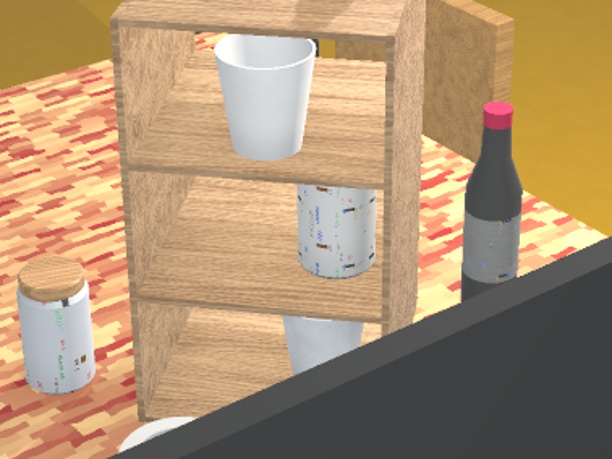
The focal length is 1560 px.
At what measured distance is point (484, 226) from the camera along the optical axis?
1627mm

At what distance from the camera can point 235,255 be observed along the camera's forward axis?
1510 mm

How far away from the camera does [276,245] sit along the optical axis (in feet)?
5.004

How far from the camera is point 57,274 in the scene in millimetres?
1520

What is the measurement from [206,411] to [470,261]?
334 mm

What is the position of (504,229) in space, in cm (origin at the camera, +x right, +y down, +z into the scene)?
(20.6, 0.0, 162.8)

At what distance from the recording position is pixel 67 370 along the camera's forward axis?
154.3cm

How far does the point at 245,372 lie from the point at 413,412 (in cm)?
77.4

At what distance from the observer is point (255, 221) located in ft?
5.140

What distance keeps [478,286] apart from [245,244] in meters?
0.283

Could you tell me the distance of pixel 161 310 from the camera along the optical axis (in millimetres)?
1546

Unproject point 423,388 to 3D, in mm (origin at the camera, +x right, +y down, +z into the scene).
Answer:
(61, 82, 813)

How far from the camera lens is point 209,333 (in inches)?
64.61

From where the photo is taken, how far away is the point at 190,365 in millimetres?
1591

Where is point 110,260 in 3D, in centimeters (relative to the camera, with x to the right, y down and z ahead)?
(-22.2, 3.5, 178.3)
